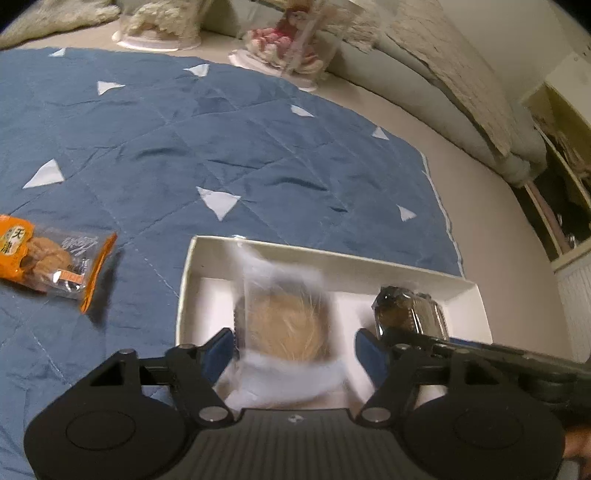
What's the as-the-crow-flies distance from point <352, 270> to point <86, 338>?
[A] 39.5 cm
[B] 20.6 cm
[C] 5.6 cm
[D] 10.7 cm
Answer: [B]
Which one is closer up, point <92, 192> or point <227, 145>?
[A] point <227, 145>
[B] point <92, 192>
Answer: [B]
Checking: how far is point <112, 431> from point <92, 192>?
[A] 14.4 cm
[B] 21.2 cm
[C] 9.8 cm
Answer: [B]
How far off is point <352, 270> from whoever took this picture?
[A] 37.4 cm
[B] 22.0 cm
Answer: [B]
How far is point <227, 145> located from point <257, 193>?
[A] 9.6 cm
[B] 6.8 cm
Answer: [B]
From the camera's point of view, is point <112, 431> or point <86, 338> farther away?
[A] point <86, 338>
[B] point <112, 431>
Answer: [A]
